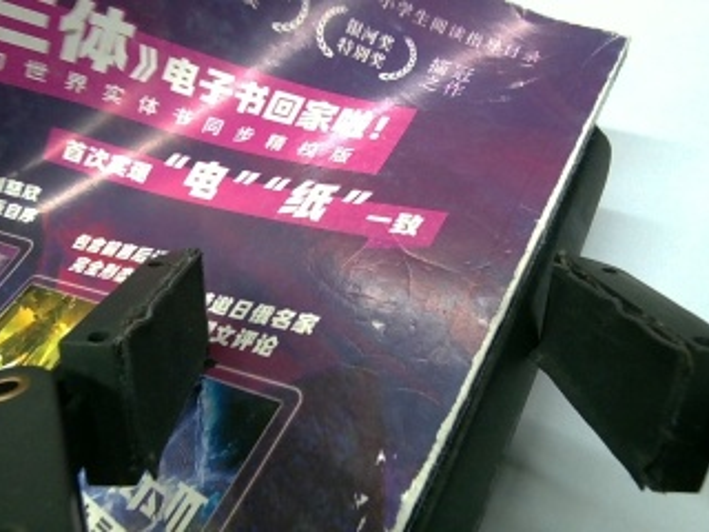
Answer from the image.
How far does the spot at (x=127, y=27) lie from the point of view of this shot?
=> Depth: 16.3 cm.
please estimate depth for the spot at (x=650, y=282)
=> About 14.0 cm.
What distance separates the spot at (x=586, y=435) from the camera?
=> About 12.1 cm.
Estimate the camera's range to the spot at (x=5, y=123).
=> Roughly 16.0 cm.
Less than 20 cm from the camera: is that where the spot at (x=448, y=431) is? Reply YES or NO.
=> YES.
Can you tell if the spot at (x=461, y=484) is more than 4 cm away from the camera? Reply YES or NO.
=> YES.
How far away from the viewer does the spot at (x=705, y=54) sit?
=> Around 18.4 cm.
